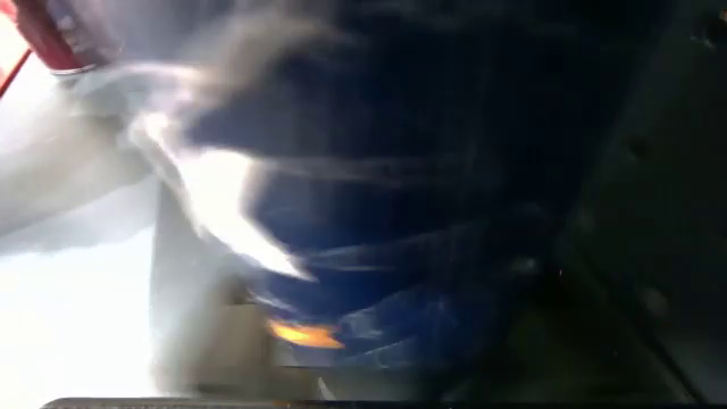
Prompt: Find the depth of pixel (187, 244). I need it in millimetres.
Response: 204 mm

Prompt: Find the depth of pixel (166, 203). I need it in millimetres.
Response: 226 mm

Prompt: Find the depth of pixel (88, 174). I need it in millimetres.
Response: 251 mm

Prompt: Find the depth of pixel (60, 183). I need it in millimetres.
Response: 247 mm

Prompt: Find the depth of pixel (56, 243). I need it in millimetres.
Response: 213 mm

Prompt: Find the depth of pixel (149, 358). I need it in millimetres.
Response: 167 mm

